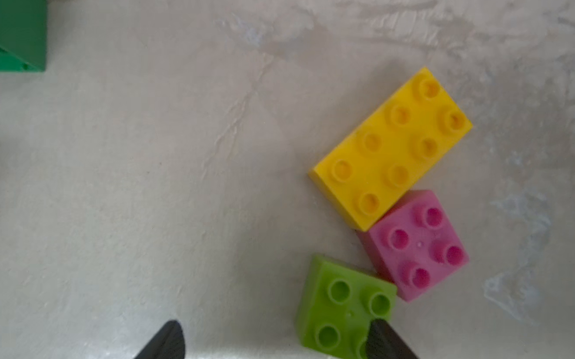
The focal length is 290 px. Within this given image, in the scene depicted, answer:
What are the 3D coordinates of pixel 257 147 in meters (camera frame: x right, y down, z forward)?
(-0.014, -0.014, 0.138)

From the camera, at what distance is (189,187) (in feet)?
0.44

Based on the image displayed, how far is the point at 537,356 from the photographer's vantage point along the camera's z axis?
0.15 meters

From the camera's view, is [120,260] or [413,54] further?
[413,54]

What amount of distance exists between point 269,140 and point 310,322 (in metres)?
0.07

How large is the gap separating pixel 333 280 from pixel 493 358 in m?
0.10

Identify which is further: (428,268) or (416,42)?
(416,42)

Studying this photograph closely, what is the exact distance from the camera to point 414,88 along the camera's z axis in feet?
0.42

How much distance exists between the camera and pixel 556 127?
157 mm

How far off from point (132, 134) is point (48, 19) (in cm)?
6.4

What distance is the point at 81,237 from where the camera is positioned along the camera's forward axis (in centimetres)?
12.6

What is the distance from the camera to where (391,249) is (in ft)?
0.40

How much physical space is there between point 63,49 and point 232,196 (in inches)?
3.96

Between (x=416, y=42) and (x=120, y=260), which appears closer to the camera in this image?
(x=120, y=260)

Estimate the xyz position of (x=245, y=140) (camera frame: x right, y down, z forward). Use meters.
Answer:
(-0.020, -0.017, 0.137)

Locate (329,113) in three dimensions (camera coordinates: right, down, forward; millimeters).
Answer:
(20, -30, 143)

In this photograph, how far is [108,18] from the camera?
0.437 ft

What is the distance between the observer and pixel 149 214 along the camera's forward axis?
0.13 meters

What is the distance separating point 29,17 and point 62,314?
120mm

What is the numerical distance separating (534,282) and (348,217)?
10.3cm

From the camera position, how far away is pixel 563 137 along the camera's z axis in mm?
157
